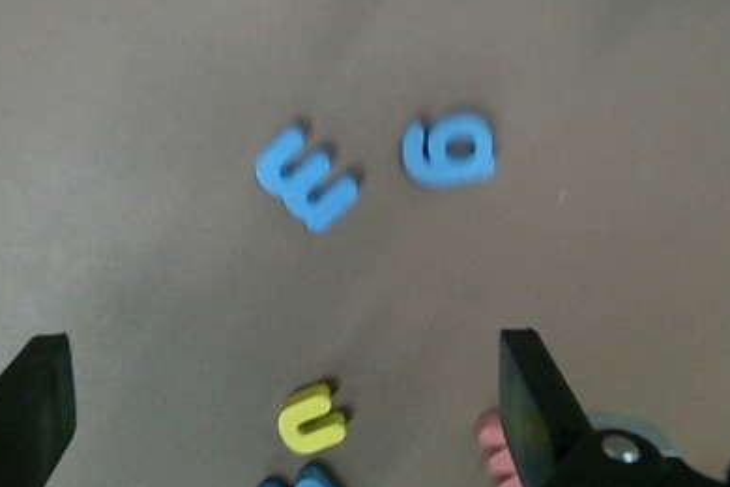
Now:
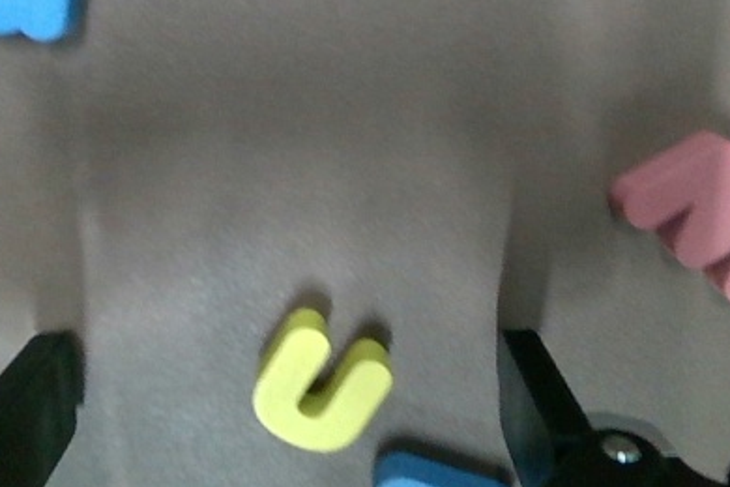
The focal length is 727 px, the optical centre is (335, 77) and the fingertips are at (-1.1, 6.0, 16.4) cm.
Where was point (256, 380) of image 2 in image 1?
[284, 407]
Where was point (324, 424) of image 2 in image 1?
[303, 439]
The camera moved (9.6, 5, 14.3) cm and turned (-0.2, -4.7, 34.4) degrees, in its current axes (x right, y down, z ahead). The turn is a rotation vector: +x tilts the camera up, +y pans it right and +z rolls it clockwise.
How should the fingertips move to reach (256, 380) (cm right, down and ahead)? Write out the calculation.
Same point in image 1: (284, 407)
Lens distortion: small
Corrected for the turn = (284, 407) rotated by (0.2, 4.7, -34.4) degrees = (536, 360)
Parallax in x = 536 - 256 = 280 px
Pixels from centre = 536 - 335 = 201 px
Depth = (focal length * move right - pixels from centre * move ahead) / parallax = (727 * 9.6 - 201 * 14.3) / 280 = (6979.2 - 2874.3) / 280 = 4104.9 / 280 = 14.7 cm
Right of the camera = (x - centre x) * depth / focal length = (256 - 335) * 14.7 / 727 = -1.6 cm
Down from the camera = (y - centre y) * depth / focal length = (380 - 77) * 14.7 / 727 = 6.1 cm
From the fingertips = (right, down, depth) - fingertips = (-1.6, 6.1, 14.7) - (-1.1, 6.0, 16.4) = (-0.5, 0.1, -1.7) cm
Between the fingers? yes
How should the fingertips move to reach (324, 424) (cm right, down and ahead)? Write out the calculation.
Same point in image 1: (303, 439)
Lens distortion: small
Corrected for the turn = (303, 439) rotated by (0.2, 4.7, -34.4) degrees = (571, 377)
Parallax in x = 571 - 324 = 247 px
Pixels from centre = 571 - 335 = 236 px
Depth = (focal length * move right - pixels from centre * move ahead) / parallax = (727 * 9.6 - 236 * 14.3) / 247 = (6979.2 - 3374.8) / 247 = 3604.4 / 247 = 14.6 cm
Right of the camera = (x - centre x) * depth / focal length = (324 - 335) * 14.6 / 727 = -0.2 cm
Down from the camera = (y - centre y) * depth / focal length = (424 - 77) * 14.6 / 727 = 7.0 cm
From the fingertips = (right, down, depth) - fingertips = (-0.2, 7.0, 14.6) - (-1.1, 6.0, 16.4) = (0.9, 1.0, -1.8) cm
Between the fingers? yes
